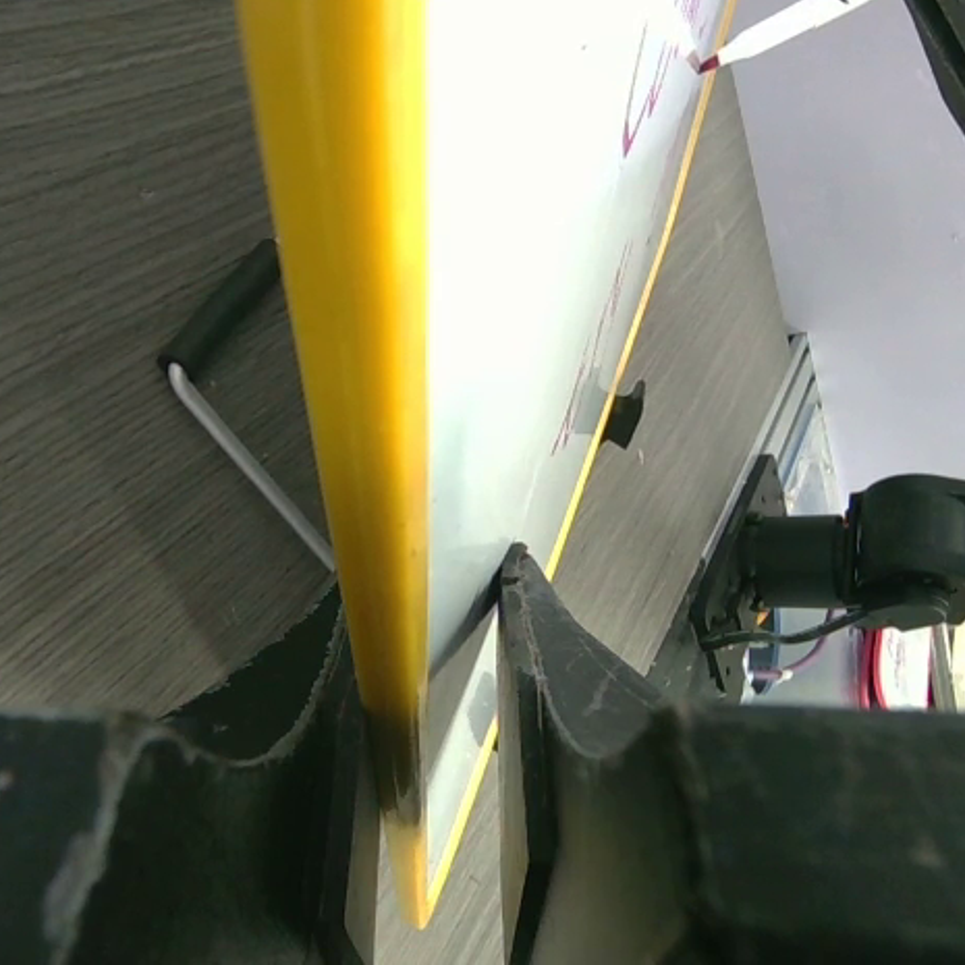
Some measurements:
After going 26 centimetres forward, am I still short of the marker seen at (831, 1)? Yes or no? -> no
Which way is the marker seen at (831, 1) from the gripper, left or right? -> right
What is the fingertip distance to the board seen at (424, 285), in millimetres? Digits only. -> 98
